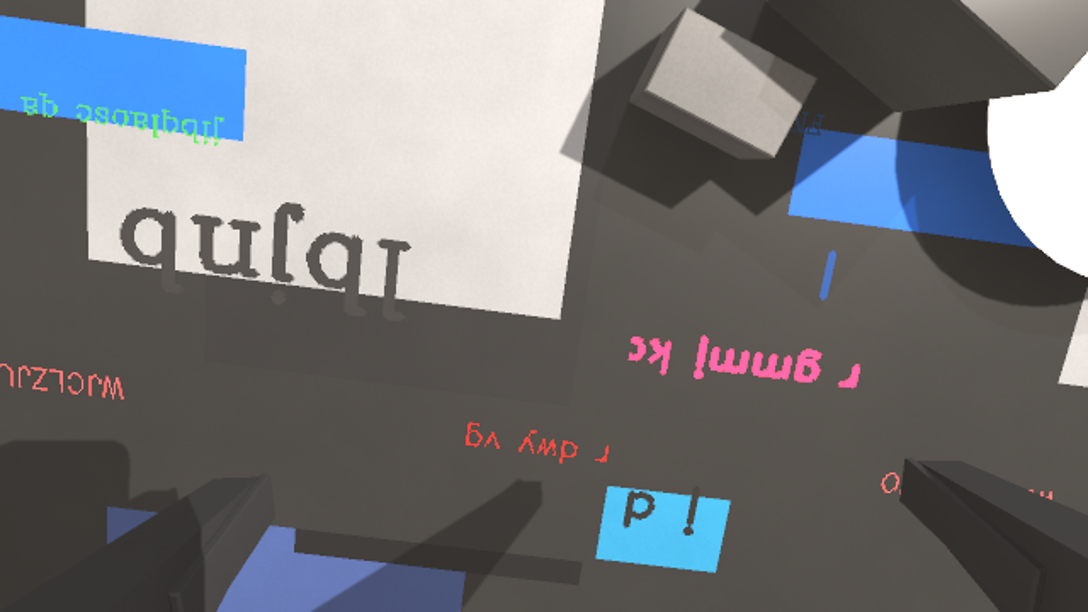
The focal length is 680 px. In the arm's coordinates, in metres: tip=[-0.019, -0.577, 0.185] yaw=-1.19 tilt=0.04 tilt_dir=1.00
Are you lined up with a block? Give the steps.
Block: at (721, 87)
Where the gripper would land: (567, 331)
Gap right in the image ≈ 0.038 m
Gap up in the image ≈ 0.070 m
Image right, in the arm's axes = (cos(yaw), sin(yaw)) = (cos(-1.19), sin(-1.19)) = (0.372, -0.928)
Image up, in the arm's axes = (-sin(yaw), cos(yaw)) = (0.928, 0.372)
Move = gap right × image right + gap up × image up = 0.038 × (0.372, -0.928) + 0.070 × (0.928, 0.372) = (0.079, -0.009) m
Goal = tip + move = (-0.019, -0.577) + (0.079, -0.009) = (0.060, -0.586) m
Distance to move = √(0.079² + (-0.009)²) = 0.080 m
Lined up (within 0.02 m)? 0.080 ≥ 0.02, so no
